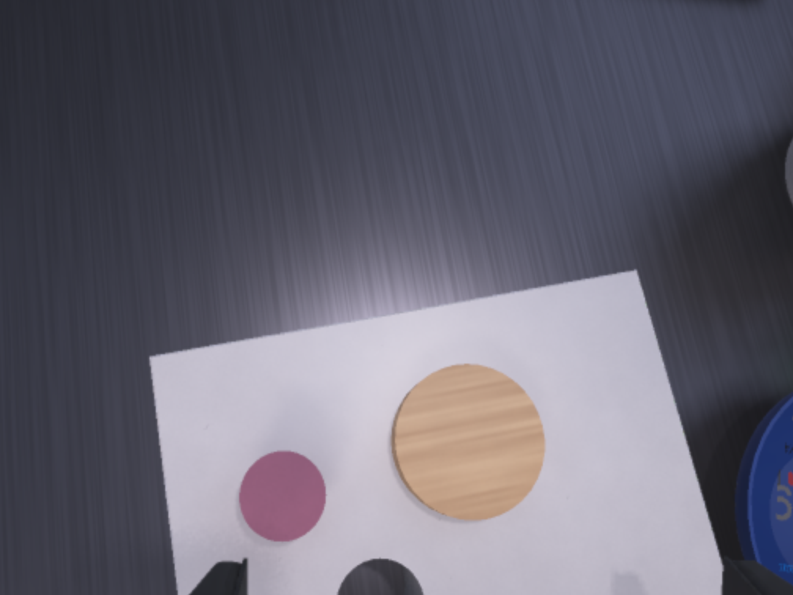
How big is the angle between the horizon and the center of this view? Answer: 77°
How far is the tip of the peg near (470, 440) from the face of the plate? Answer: 0.009 meters
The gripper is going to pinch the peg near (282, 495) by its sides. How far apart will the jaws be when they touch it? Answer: 0.020 meters
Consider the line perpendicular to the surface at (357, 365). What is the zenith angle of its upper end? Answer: 0°
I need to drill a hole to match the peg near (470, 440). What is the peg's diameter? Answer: 0.038 meters
